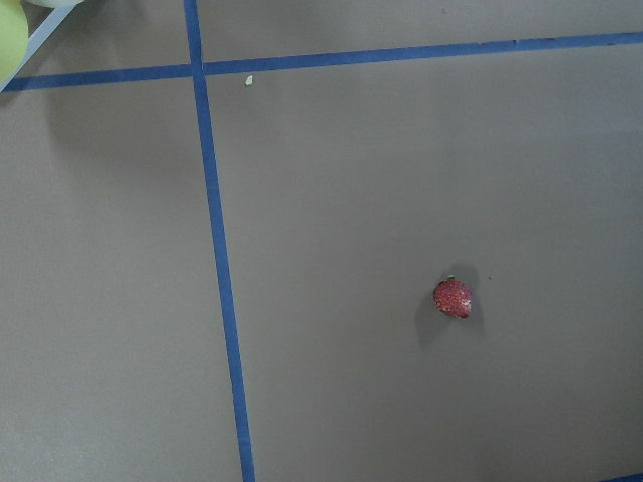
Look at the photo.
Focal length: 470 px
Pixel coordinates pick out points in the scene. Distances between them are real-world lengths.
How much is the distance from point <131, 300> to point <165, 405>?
Around 8.8 centimetres.
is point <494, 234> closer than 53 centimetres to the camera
Yes.
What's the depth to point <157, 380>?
Around 37.3 centimetres.
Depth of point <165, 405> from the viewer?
Around 37.4 centimetres.
